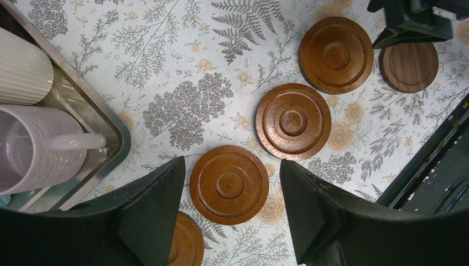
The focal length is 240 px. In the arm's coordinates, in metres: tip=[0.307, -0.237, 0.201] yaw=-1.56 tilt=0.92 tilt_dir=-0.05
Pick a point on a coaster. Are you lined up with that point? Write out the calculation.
Coaster: pixel (228, 185)
Where the gripper would land if lowered straight down: (223, 154)
Error right in the picture ≈ 0.007 m
Error up in the picture ≈ -0.043 m
Picture right, in the arm's axes = (cos(yaw), sin(yaw)) = (cos(-1.56), sin(-1.56)) = (0.011, -1.000)
Picture up, in the arm's axes = (-sin(yaw), cos(yaw)) = (1.000, 0.011)
Move = error right · picture right + error up · picture up = 0.007 · (0.011, -1.000) + (-0.043) · (1.000, 0.011) = (-0.043, -0.007) m
Target = tip + move = (0.307, -0.237) + (-0.043, -0.007) = (0.264, -0.244) m
Length of the move = √((-0.043)² + (-0.007)²) = 0.044 m
Lined up (within 0.02 m)? 0.044 ≥ 0.02, so no
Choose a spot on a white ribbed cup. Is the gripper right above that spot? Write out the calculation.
White ribbed cup: pixel (26, 71)
Where the gripper would land if lowered straight down: (223, 154)
Error right in the picture ≈ -0.226 m
Error up in the picture ≈ 0.094 m
Picture right, in the arm's axes = (cos(yaw), sin(yaw)) = (cos(-1.56), sin(-1.56)) = (0.011, -1.000)
Picture up, in the arm's axes = (-sin(yaw), cos(yaw)) = (1.000, 0.011)
Move = error right · picture right + error up · picture up = -0.226 · (0.011, -1.000) + 0.094 · (1.000, 0.011) = (0.092, 0.227) m
Target = tip + move = (0.307, -0.237) + (0.092, 0.227) = (0.399, -0.010) m
Length of the move = √(0.092² + 0.227²) = 0.245 m
Lined up (within 0.02 m)? 0.245 ≥ 0.02, so no
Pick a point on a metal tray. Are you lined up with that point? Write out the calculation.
Metal tray: pixel (72, 97)
Where the gripper would land if lowered straight down: (223, 154)
Error right in the picture ≈ -0.205 m
Error up in the picture ≈ 0.076 m
Picture right, in the arm's axes = (cos(yaw), sin(yaw)) = (cos(-1.56), sin(-1.56)) = (0.011, -1.000)
Picture up, in the arm's axes = (-sin(yaw), cos(yaw)) = (1.000, 0.011)
Move = error right · picture right + error up · picture up = -0.205 · (0.011, -1.000) + 0.076 · (1.000, 0.011) = (0.074, 0.206) m
Target = tip + move = (0.307, -0.237) + (0.074, 0.206) = (0.381, -0.031) m
Length of the move = √(0.074² + 0.206²) = 0.219 m
Lined up (within 0.02 m)? 0.219 ≥ 0.02, so no
